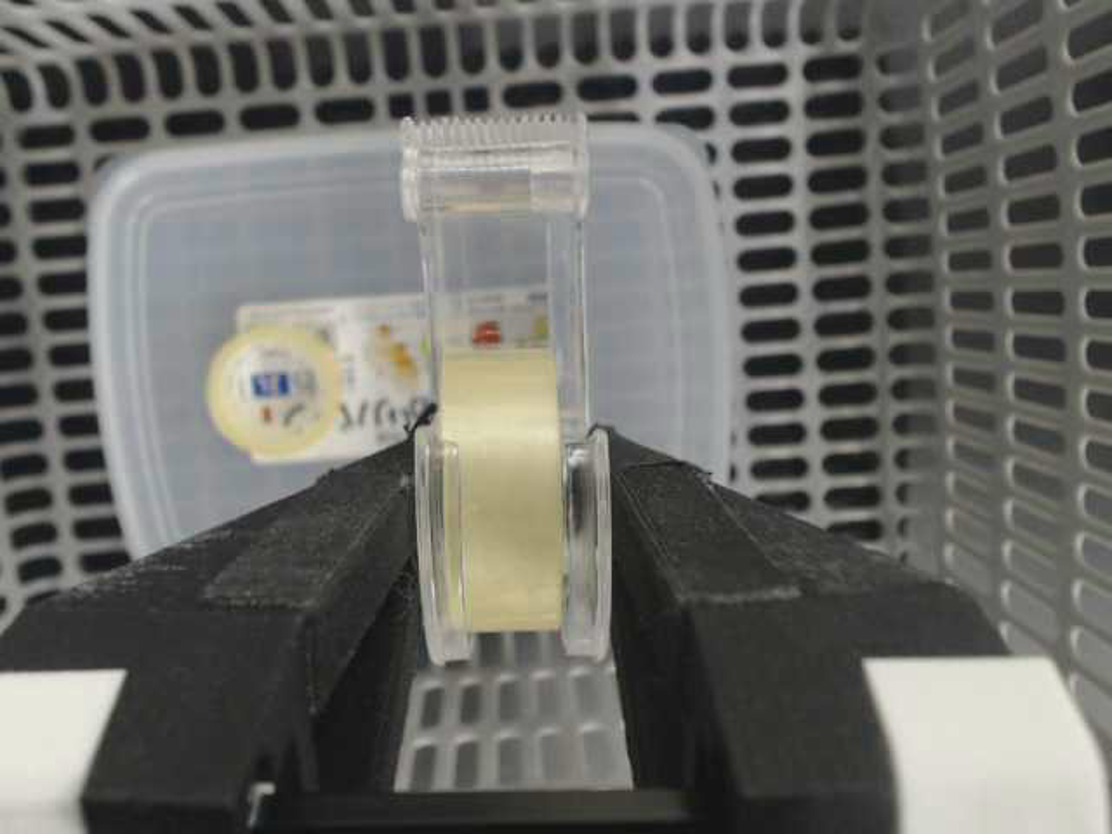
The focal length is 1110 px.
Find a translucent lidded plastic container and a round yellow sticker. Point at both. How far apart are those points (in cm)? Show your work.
Translucent lidded plastic container: pixel (174, 313), depth: about 36.4 cm
Round yellow sticker: pixel (273, 391), depth: about 36.9 cm
Difference in the image plane: about 4.1 cm
Depth difference = 36.9 - 36.4 = 0.5 cm
Distance = sqrt(difference in the image plane^2 + depth difference^2) = sqrt(4.1^2 + 0.5^2) = 4.1 cm
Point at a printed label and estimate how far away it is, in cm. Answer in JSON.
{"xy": [376, 357], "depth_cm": 36.9}
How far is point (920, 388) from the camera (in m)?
0.452
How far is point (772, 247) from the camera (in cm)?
44.9
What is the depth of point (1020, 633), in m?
0.401
